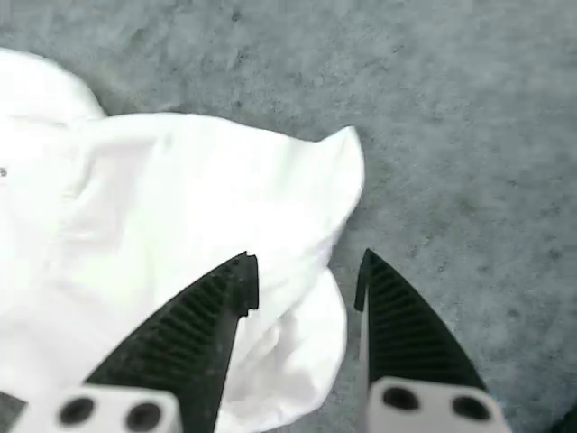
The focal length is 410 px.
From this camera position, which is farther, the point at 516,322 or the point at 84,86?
the point at 516,322

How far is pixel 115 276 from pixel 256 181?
8.1cm

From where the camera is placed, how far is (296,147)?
0.622ft

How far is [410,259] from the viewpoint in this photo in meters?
0.205

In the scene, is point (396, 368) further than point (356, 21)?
No

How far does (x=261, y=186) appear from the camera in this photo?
194 mm

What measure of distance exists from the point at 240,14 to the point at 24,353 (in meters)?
0.199

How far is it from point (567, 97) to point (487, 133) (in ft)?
0.122

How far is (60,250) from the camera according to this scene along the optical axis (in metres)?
0.192

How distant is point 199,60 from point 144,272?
10.2 centimetres

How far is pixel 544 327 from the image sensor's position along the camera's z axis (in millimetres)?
214

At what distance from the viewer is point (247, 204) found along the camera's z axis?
197 mm

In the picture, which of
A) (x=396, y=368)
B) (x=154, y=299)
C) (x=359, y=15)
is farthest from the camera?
(x=154, y=299)

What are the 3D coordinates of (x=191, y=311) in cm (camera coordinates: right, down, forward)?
(-2.3, 2.5, 10.4)

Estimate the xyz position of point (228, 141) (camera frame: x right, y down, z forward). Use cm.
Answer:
(-2.6, -3.3, 19.0)

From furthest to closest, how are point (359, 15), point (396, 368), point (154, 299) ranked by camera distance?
point (154, 299) → point (359, 15) → point (396, 368)

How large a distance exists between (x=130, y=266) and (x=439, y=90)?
164 mm

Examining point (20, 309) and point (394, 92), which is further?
point (20, 309)

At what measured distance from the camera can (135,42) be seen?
181 millimetres

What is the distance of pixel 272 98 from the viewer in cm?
18.6

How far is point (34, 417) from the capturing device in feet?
0.234

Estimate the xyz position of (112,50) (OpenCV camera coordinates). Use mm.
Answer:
(-76, -71, 182)

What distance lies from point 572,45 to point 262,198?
0.151m
